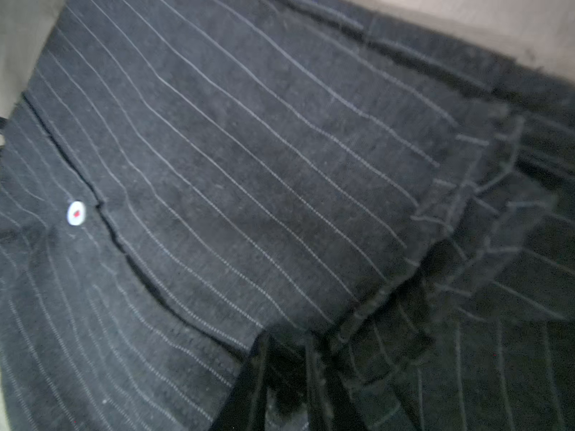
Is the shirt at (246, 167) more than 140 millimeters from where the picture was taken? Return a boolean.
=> false
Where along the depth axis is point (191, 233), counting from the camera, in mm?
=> 110 millimeters
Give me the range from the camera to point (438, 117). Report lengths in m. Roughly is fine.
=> 0.08 meters
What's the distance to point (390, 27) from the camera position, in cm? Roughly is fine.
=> 9 centimeters
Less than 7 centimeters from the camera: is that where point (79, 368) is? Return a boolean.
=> false
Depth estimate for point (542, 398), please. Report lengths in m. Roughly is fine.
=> 0.08 meters
